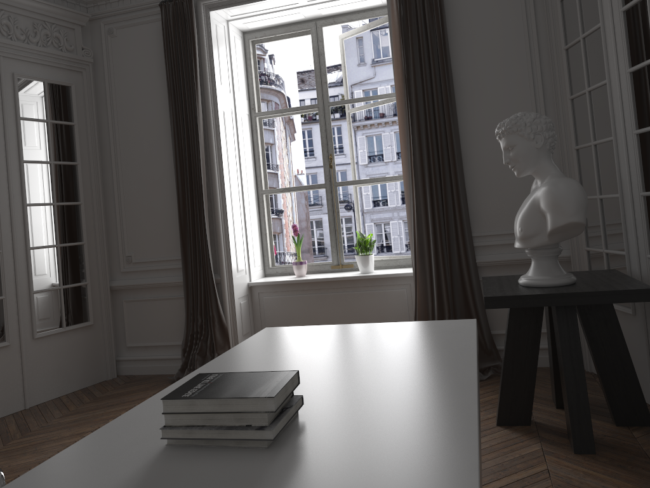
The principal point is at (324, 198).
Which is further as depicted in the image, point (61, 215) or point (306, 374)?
point (61, 215)

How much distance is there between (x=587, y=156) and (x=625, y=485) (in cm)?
197

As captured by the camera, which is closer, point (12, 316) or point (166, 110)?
point (12, 316)

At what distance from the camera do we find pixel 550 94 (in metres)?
4.01

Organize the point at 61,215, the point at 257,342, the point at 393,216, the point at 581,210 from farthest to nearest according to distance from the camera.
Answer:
the point at 393,216 > the point at 61,215 > the point at 581,210 > the point at 257,342

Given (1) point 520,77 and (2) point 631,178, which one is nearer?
(2) point 631,178

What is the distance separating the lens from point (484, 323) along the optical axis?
4018mm

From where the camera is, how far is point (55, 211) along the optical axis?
447 centimetres

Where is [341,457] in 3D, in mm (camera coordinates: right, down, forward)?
(31, 498, 1081)

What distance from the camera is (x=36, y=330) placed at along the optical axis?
4.25 m

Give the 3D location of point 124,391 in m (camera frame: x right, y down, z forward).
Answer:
(-1.55, 1.50, 4.35)

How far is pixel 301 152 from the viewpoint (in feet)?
26.5

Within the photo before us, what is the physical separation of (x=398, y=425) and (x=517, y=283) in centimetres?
205

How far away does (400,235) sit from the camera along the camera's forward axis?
7831 millimetres

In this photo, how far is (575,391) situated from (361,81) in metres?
5.94

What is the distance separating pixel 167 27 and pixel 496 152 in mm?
2860

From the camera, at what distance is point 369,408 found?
1.33m

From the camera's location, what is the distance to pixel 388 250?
7.88 m

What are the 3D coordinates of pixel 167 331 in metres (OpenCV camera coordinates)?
(-1.34, 1.13, 4.78)

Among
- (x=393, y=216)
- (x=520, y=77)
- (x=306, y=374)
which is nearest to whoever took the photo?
(x=306, y=374)

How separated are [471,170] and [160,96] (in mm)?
2673

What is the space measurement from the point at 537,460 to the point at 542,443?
19cm

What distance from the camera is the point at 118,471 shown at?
43.8 inches
